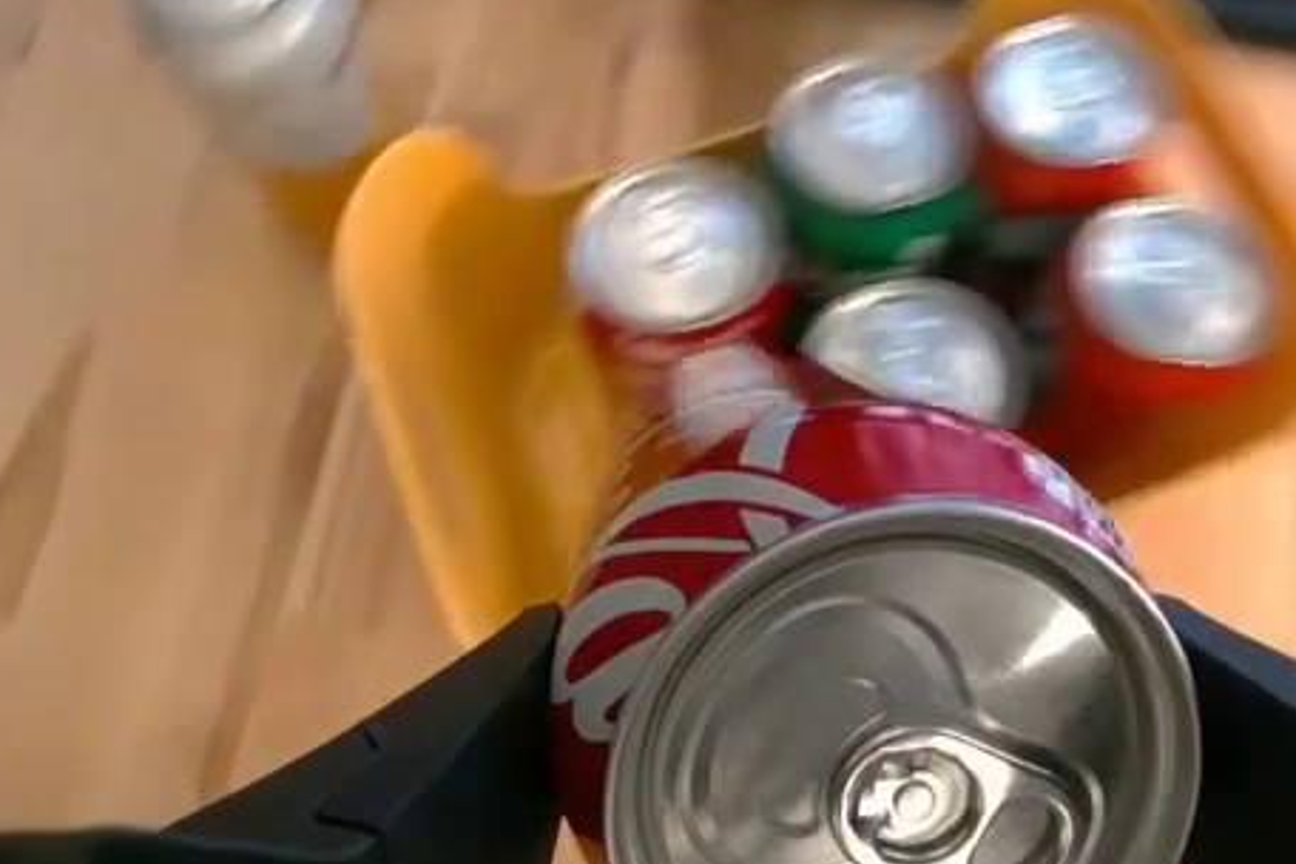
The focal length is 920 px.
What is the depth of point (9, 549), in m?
0.346
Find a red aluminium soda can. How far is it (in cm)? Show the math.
Location: (1070, 100)
Opposite edges: (977, 119), (1164, 105)
Size in the image = sqrt((1164 - 977)^2 + (119 - 105)^2) = 188 px
True size: about 5.8 cm
Depth = focal length * true size / size in the image = 920 * 5.8 / 188 = 28.4 cm
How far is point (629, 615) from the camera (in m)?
0.084
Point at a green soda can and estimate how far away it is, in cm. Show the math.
Location: (873, 186)
Opposite edges: (771, 177), (969, 152)
Size in the image = sqrt((969 - 771)^2 + (177 - 152)^2) = 200 px
True size: about 6.1 cm
Depth = focal length * true size / size in the image = 920 * 6.1 / 200 = 28.1 cm
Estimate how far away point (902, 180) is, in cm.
27.4
